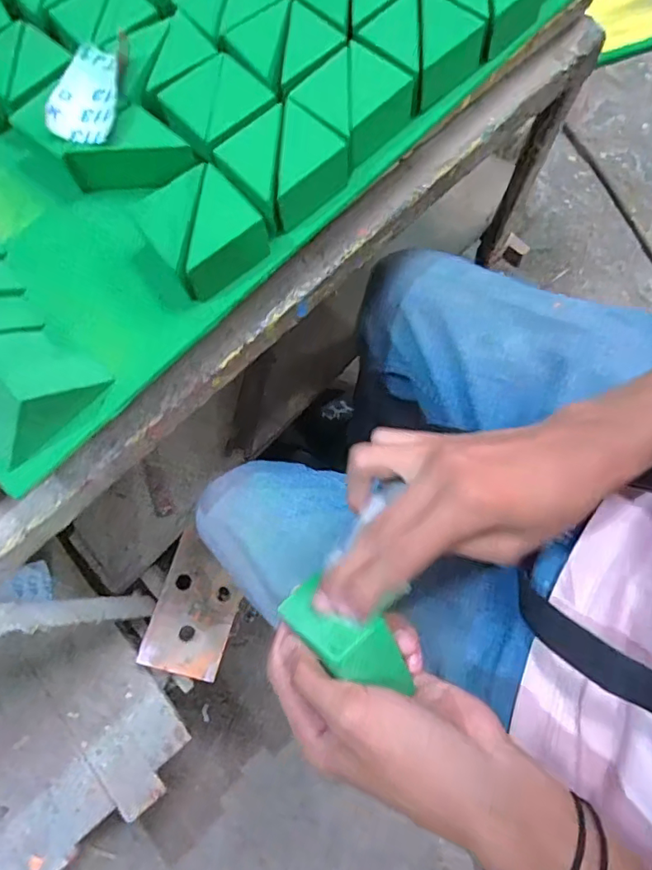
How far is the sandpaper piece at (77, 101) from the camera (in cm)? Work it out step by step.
Endpoints: (84, 45), (84, 145)
Real size: about 6.5 cm
Apparent size = 145 - 45 = 100 px
Focal length: about 510 px
Distance = focal length * real size / apparent size = 510 * 6.5 / 100 = 33.1 cm
